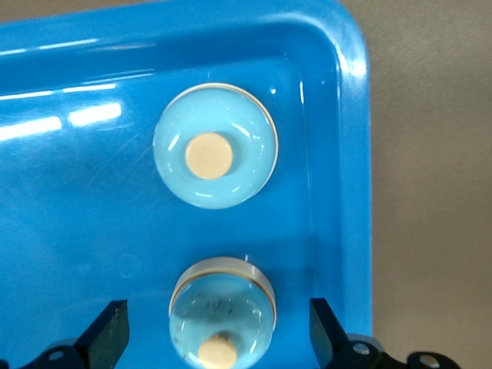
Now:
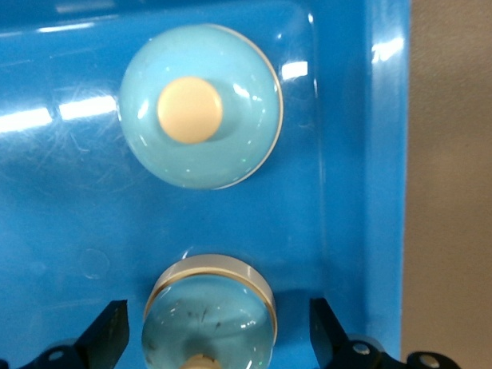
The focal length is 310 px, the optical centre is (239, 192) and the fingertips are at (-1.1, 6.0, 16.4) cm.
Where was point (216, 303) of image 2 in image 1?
[228, 295]
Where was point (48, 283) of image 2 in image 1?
[91, 282]
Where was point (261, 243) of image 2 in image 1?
[263, 246]
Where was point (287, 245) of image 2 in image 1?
[283, 248]
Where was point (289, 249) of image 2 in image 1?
[285, 250]
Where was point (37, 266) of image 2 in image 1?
[82, 268]
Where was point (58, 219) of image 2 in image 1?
[100, 230]
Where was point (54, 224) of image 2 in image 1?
[97, 234]
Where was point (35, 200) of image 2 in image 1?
[82, 215]
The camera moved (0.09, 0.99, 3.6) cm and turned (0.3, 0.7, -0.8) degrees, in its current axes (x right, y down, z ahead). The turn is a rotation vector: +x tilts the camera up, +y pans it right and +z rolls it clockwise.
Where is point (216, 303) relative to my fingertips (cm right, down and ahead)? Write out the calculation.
In image 1: (228, 295)
Lens distortion: small
With the camera's turn undone = (228, 295) rotated by (-0.3, -0.7, 0.8) degrees = (223, 297)
Parallax in x = 223 - 216 = 7 px, too small to triangulate
Depth: about 12.3 cm
Right of the camera = (x - centre x) * depth / focal length = (216 - 239) * 12.3 / 310 = -0.9 cm
Down from the camera = (y - centre y) * depth / focal length = (303 - 192) * 12.3 / 310 = 4.4 cm
From the fingertips = (right, down, depth) - fingertips = (-0.9, 4.4, 12.3) - (-1.1, 6.0, 16.4) = (0.2, -1.6, -4.1) cm
Between the fingers? no
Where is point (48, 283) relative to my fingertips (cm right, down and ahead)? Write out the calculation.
In image 1: (91, 282)
Lens distortion: small
With the camera's turn undone = (91, 282) rotated by (-0.3, -0.7, 0.8) degrees = (85, 282)
Parallax in x = 85 - 48 = 37 px
Pixels from centre = 85 - 239 = -154 px
Depth = (focal length * move right - pixels from centre * move ahead) / parallax = (310 * 0.09 - (-154) * 3.6) / 37 = (27.9 - (-554.4)) / 37 = 582.3 / 37 = 15.7 cm
Right of the camera: about -9.8 cm
Down from the camera: about 4.7 cm
From the fingertips = (right, down, depth) - fingertips = (-9.8, 4.7, 15.7) - (-1.1, 6.0, 16.4) = (-8.7, -1.3, -0.7) cm
Between the fingers? no
